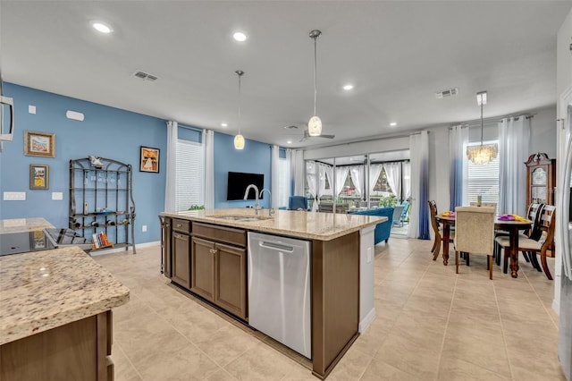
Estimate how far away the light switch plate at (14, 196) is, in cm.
360.9
